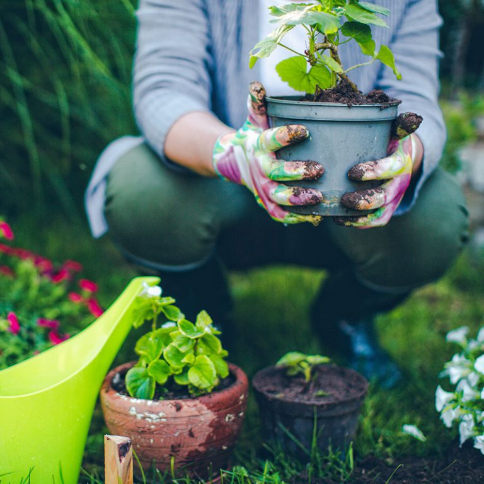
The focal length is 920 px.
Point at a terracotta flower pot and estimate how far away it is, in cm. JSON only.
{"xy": [179, 426], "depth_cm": 105.1}
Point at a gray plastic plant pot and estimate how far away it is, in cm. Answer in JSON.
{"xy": [334, 144], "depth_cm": 101.8}
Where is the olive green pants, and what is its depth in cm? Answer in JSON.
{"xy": [251, 235], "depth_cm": 135.3}
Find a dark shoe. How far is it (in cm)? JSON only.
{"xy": [369, 354], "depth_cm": 140.3}
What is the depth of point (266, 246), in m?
1.380
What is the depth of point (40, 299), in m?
1.501
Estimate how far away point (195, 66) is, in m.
1.311
